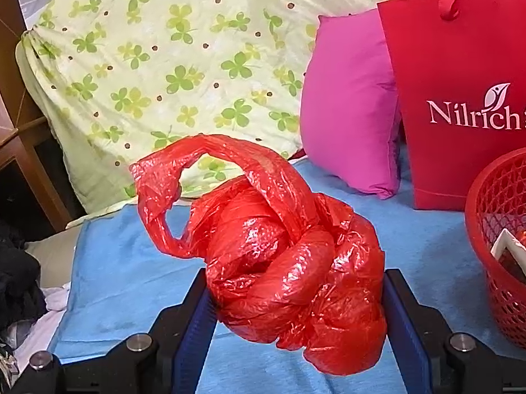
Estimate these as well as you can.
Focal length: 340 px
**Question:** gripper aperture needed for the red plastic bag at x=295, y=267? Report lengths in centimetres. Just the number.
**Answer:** 5.0

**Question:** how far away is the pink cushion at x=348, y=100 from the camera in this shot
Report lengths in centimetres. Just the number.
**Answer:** 63.6

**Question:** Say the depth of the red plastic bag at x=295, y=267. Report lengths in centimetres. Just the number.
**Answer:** 9.6

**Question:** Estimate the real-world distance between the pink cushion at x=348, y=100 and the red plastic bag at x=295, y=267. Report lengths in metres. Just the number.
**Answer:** 0.580

